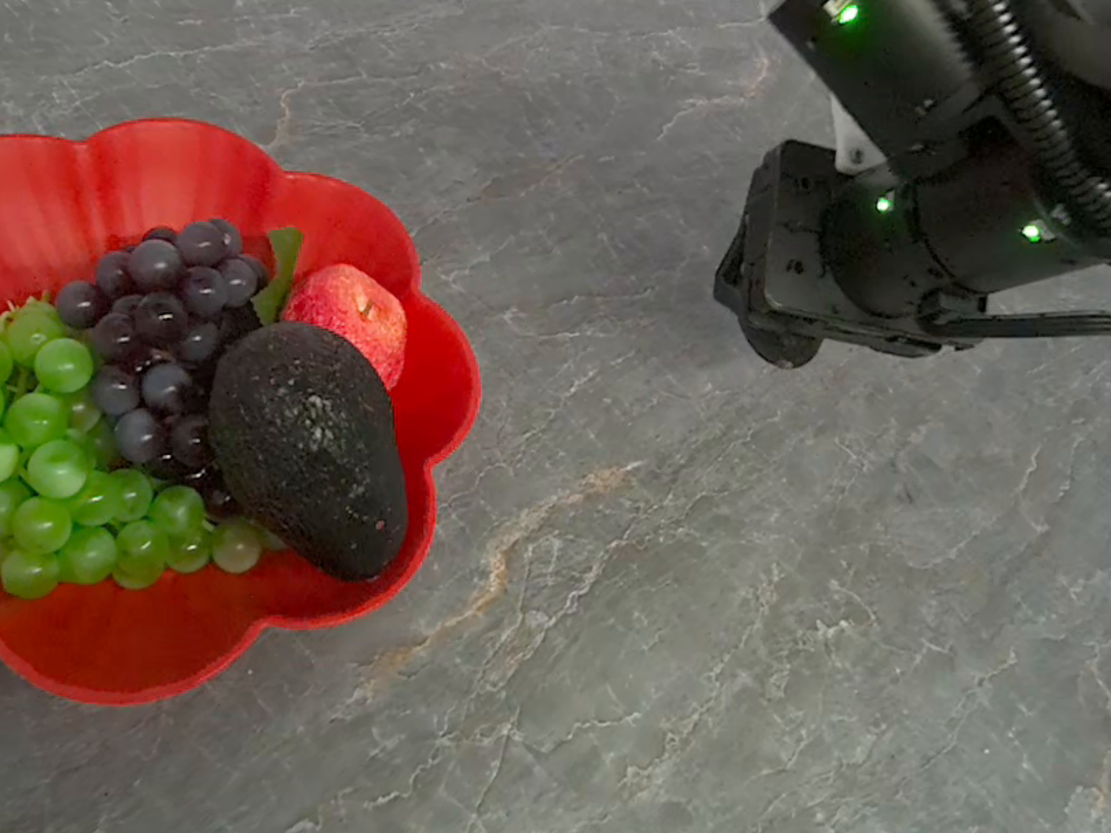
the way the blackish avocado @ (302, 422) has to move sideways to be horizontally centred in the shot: right.
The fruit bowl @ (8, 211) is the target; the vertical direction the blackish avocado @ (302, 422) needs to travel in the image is up.
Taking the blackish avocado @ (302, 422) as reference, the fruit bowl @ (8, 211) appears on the left side in the photo.
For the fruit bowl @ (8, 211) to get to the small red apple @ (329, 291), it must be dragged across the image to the right.
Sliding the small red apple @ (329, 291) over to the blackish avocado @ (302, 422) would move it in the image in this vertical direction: down.
